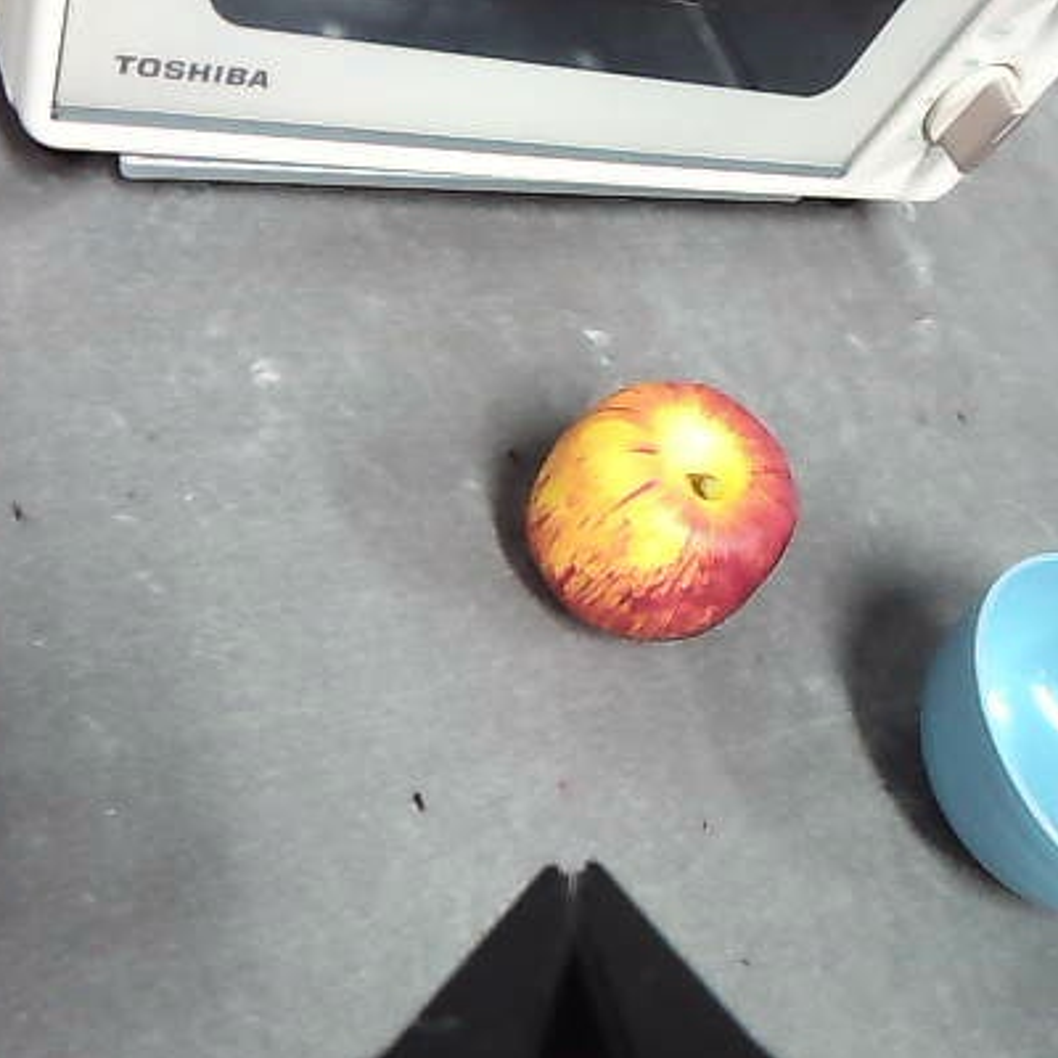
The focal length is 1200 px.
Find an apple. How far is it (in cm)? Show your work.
Location: (665, 498)
Edge pixels: (566, 605), (753, 418)
Apparent size = sqrt((753 - 566)**2 + (605 - 418)**2) = 264 px
Physical size ~ 7.7 cm
Depth = focal length * physical size / apparent size = 1200 * 7.7 / 264 = 35.0 cm
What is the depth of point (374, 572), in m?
0.348
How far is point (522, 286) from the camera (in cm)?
43.0
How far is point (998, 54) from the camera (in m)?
0.443
